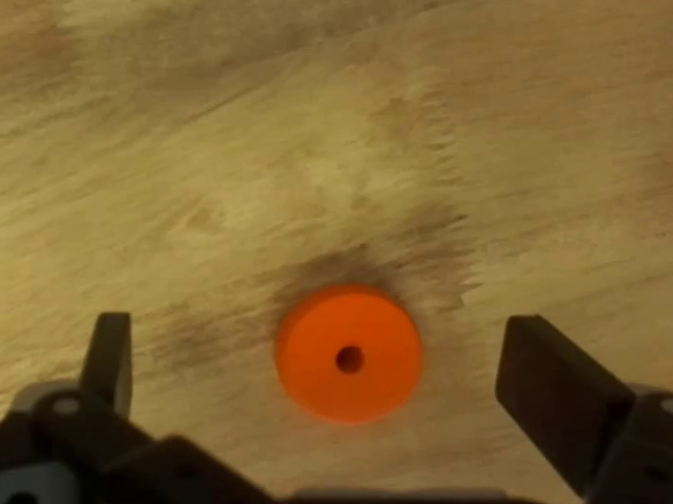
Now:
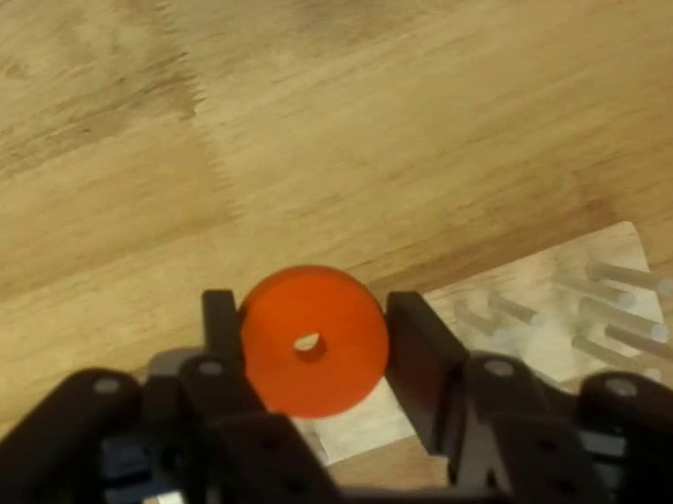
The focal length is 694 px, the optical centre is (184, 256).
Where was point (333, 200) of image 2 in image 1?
hidden
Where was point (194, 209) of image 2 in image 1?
[436, 435]
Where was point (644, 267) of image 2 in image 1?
out of view
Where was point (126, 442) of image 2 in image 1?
on the gripper
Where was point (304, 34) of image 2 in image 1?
[645, 204]
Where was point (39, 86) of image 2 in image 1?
[236, 245]
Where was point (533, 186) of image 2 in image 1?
out of view
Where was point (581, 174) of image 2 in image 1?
out of view
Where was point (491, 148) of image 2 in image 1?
out of view
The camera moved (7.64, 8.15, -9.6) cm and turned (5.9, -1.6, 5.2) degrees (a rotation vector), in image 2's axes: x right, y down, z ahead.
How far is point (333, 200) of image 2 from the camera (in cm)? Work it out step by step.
In image 1: hidden, so can't triangulate
Depth ≈ 28.1 cm
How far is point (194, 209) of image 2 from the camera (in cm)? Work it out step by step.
In image 1: (436, 435)
Lens distortion: small
Corrected for the turn = (436, 435) rotated by (-5.9, 1.6, -5.2) degrees = (486, 490)
Disparity in x = 486 - 194 = 292 px
Pixels from centre = 486 - 184 = 302 px
Depth = (focal length * move right - pixels from centre * move ahead) / disparity = (694 * 7.64 - 302 * (-9.6)) / 292 = (5302.16 - (-2899.2)) / 292 = 8201.36 / 292 = 28.1 cm
